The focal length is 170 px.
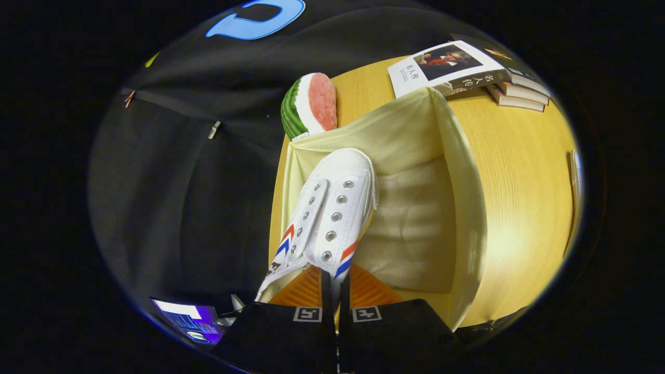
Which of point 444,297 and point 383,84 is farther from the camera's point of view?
point 383,84

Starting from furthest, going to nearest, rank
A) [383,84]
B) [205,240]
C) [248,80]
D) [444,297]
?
[205,240]
[248,80]
[383,84]
[444,297]

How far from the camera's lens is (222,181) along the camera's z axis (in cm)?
70.6

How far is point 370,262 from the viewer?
0.29 metres

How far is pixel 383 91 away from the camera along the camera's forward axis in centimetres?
34.7

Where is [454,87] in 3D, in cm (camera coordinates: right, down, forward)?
(20.5, -21.4, 18.1)

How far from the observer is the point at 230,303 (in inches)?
24.41

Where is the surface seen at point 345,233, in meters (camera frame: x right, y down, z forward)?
(0.007, 0.034, 0.125)

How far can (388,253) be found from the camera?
10.71 inches

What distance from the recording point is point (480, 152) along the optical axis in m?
0.21

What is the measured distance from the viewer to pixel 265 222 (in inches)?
34.34

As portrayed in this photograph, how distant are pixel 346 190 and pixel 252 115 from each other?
833mm

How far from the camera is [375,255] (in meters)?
0.29

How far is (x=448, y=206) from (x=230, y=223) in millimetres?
876

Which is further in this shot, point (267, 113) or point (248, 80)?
point (267, 113)

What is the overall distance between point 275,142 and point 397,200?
84.7 centimetres

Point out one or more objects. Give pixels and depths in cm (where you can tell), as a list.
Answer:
- open pale-yellow fabric storage box (415,130)
- lit screen (189,321)
- watermelon-slice toy (310,105): 32.0 cm
- white canvas shoe (333,213): 13.6 cm
- round wooden table (519,198)

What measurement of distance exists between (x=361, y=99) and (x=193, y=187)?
2.653ft
